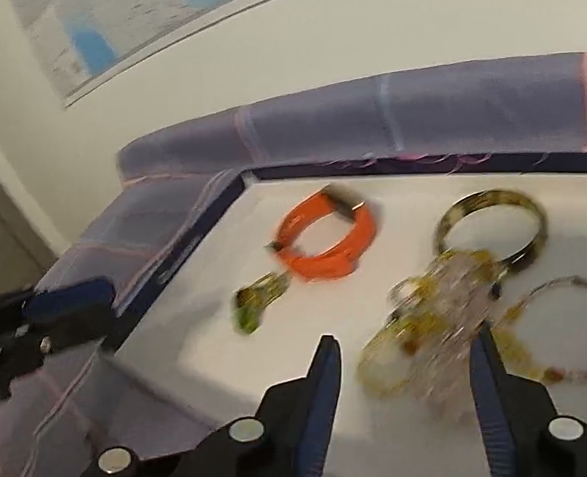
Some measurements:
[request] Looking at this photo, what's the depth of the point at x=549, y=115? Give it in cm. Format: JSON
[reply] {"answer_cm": 26.4}
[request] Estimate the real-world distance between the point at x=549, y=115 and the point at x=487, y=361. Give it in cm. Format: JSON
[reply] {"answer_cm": 24.3}
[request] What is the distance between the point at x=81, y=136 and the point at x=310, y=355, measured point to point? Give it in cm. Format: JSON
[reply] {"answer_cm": 73.1}
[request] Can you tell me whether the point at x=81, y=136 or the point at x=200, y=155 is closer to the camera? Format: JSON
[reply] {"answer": "point at x=200, y=155"}
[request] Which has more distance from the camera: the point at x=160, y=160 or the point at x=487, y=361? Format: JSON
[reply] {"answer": "point at x=160, y=160"}
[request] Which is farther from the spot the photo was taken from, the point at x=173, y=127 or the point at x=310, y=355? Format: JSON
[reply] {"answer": "point at x=173, y=127"}
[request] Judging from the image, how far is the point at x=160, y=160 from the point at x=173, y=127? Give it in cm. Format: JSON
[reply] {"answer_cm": 5.5}
